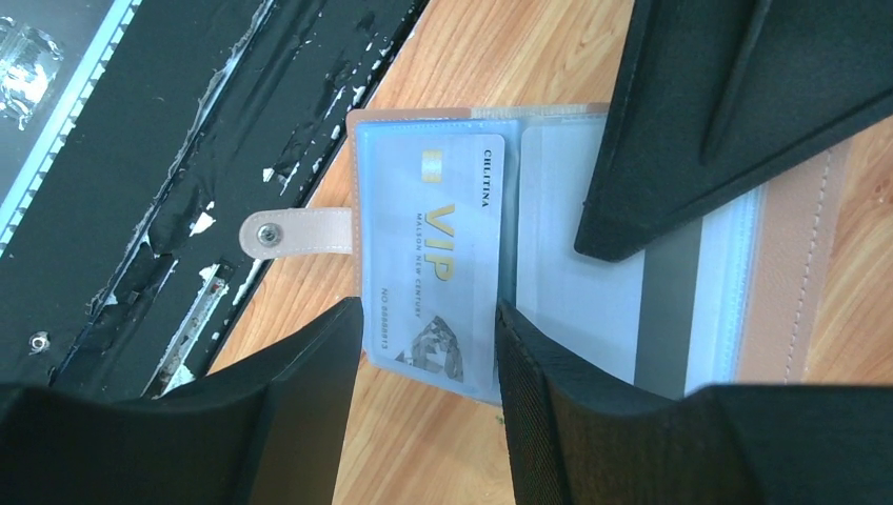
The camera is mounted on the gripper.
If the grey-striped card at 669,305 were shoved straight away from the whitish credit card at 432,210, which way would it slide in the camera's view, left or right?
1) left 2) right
2
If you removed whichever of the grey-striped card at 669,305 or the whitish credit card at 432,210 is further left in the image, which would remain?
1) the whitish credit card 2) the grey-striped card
2
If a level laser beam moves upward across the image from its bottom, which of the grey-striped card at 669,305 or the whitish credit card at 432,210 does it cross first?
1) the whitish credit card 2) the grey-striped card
2
